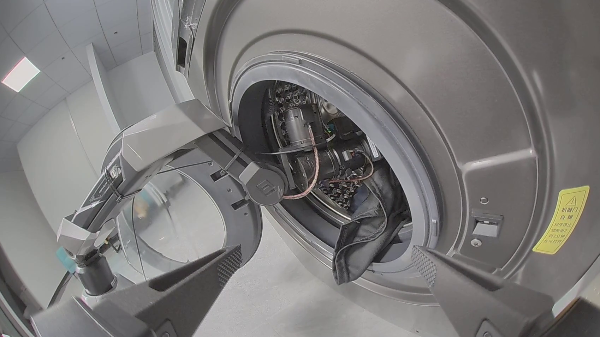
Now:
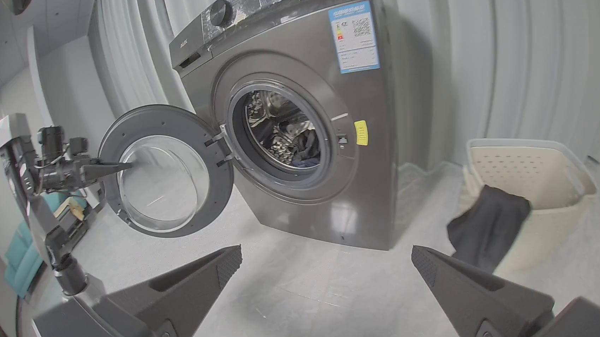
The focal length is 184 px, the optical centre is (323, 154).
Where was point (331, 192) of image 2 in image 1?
[415, 292]
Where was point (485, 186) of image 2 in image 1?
out of view
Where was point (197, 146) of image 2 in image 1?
[203, 179]
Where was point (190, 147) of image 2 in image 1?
[194, 180]
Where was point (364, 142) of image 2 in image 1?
[553, 248]
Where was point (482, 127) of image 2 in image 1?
out of view
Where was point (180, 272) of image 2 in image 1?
on the gripper
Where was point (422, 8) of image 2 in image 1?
out of view
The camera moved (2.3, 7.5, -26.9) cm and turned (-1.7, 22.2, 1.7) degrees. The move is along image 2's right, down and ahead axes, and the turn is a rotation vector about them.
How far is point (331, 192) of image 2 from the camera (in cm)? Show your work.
Same point in image 1: (415, 292)
Lens distortion: too large to triangulate
Depth by eye ≈ 50.6 cm
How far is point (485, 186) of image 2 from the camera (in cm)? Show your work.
Same point in image 1: out of view, so can't triangulate
Depth by eye ≈ 30.6 cm
